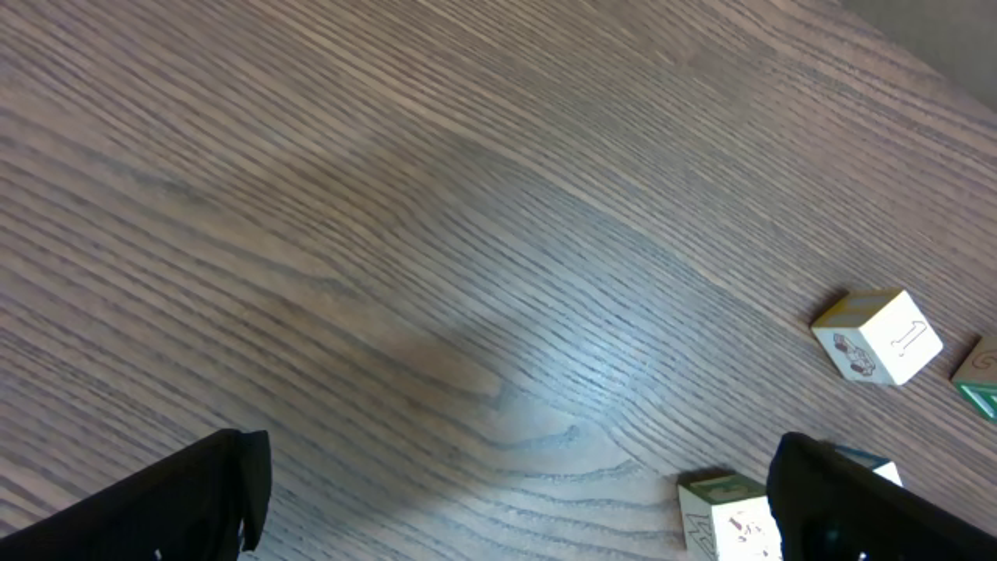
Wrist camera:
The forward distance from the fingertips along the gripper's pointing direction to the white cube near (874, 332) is 4.4 in.
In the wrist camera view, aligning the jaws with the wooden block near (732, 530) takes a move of 3.6 in to the right and 4.0 in down.
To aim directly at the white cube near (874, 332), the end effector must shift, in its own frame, down.
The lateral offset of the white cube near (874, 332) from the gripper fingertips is 6.2 in to the right.
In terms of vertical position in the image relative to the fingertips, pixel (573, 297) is further up.
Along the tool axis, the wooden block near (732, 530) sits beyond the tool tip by 2.5 in.
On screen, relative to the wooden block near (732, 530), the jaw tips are higher.
